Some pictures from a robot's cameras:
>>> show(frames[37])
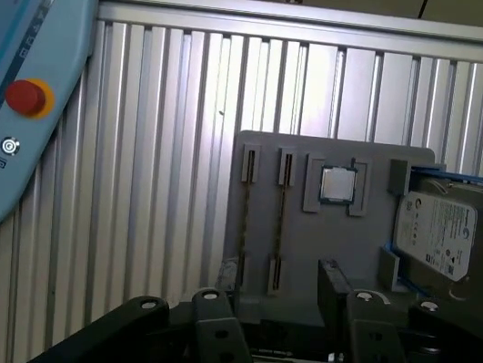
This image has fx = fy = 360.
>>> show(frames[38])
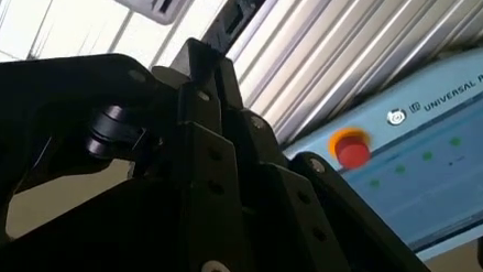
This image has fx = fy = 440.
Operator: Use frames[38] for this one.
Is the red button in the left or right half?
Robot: right
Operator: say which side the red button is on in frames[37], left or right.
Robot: left
